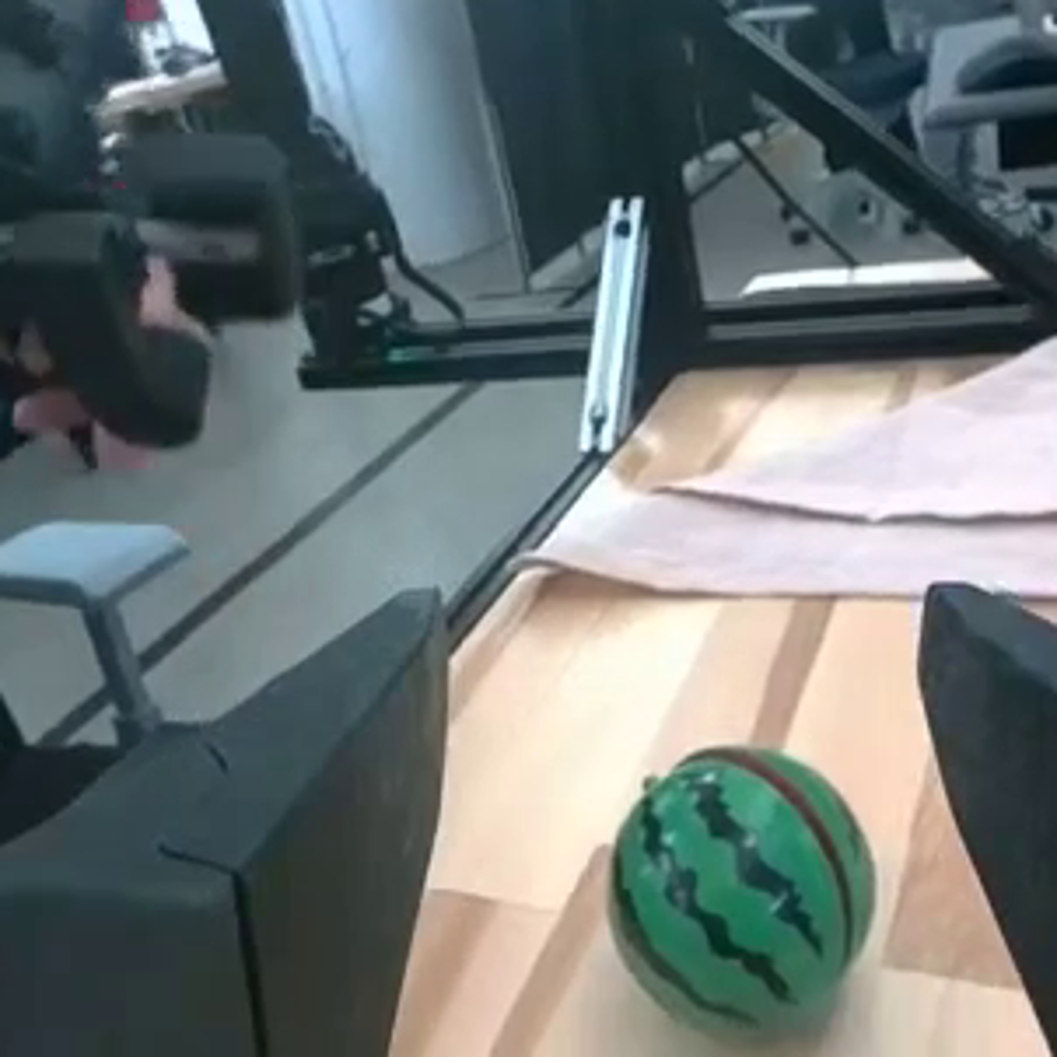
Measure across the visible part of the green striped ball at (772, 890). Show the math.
Physical span ≈ 5.9 cm
Opposite edges: (610, 890), (873, 890)
Span in the image = 873 - 610 = 263 px
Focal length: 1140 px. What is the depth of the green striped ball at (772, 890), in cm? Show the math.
Distance from the camera = focal length · physical span / span in the image = 1140 · 5.9 / 263 = 25.6 cm
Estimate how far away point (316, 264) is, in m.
0.763
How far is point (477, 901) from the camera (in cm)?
32.4
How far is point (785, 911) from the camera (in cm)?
24.2
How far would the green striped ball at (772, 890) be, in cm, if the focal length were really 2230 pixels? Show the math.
Distance from the camera = focal length · physical span / span in the image = 2230 · 5.9 / 263 = 50.0 cm
